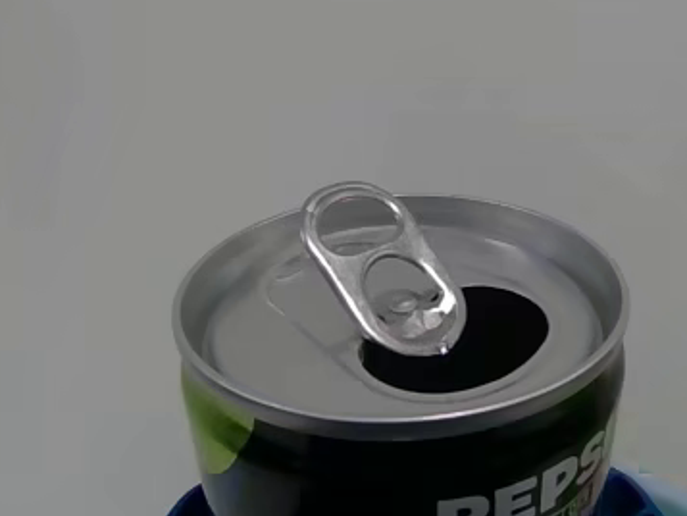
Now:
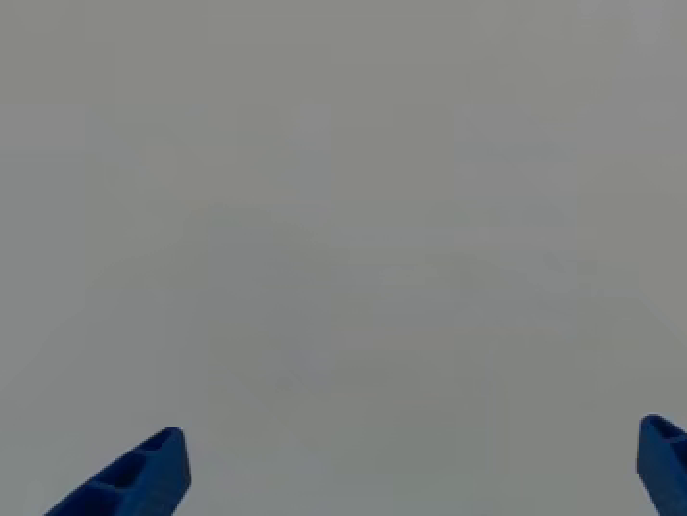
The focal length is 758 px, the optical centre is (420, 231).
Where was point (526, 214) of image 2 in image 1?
[662, 249]
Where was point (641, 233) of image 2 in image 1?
out of view
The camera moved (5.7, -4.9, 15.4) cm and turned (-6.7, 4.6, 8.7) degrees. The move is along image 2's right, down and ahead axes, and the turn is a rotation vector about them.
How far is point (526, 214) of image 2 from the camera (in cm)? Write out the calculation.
Same point in image 1: (662, 249)
Lens distortion: small
Corrected for the turn = (662, 249) rotated by (6.7, -4.6, -8.7) degrees = (591, 129)
Shift in y = 129 - 214 = -85 px
Pixels from centre = 129 - 231 = -102 px
Depth = (focal length · move down - pixels from centre · move ahead) / shift = (758 · (-4.9) - (-102) · 15.4) / (-85) = (-3714.2 - (-1570.8)) / (-85) = -2143.4 / (-85) = 25.2 cm
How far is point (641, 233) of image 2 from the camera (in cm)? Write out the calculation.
Same point in image 1: out of view, so can't triangulate
Depth by eye ≈ 26.3 cm
